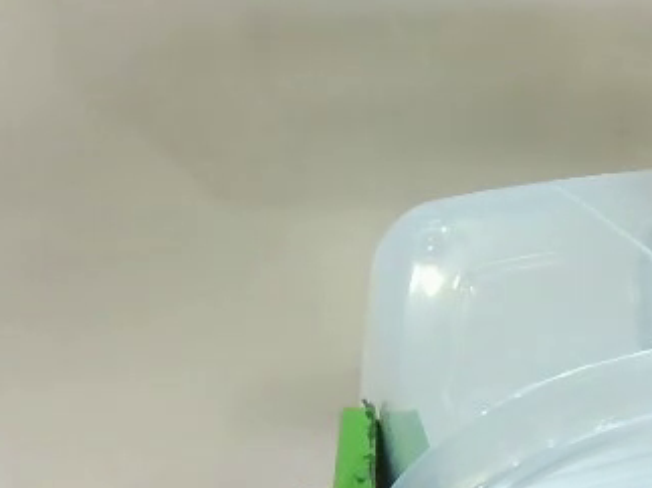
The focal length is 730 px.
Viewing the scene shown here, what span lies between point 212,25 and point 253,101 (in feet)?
0.125

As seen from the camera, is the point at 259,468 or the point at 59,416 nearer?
the point at 59,416

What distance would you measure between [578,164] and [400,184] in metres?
0.090

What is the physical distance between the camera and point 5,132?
29.8cm

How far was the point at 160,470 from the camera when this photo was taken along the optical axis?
1.342 feet

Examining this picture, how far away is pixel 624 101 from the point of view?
1.085 feet

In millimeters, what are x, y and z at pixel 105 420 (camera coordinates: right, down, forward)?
(-123, 97, 386)

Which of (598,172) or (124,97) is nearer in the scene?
(124,97)

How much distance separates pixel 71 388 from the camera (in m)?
0.371

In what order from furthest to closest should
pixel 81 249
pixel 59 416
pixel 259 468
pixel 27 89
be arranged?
pixel 259 468 → pixel 59 416 → pixel 81 249 → pixel 27 89

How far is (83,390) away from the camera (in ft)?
1.221

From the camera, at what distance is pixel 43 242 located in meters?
0.328

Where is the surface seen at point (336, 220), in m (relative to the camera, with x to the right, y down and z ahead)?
(0.005, -0.011, 0.343)

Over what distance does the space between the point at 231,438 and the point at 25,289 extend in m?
0.144

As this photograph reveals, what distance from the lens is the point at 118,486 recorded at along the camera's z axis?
1.354ft

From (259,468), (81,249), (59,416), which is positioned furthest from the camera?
(259,468)

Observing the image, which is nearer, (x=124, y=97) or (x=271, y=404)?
(x=124, y=97)

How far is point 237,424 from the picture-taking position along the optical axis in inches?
15.71

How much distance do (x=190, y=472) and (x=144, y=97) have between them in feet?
0.747

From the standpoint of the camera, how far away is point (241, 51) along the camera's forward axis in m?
0.297

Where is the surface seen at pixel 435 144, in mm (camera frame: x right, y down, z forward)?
(50, -46, 330)

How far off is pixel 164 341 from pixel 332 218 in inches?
4.22

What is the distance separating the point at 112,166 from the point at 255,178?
0.211 feet
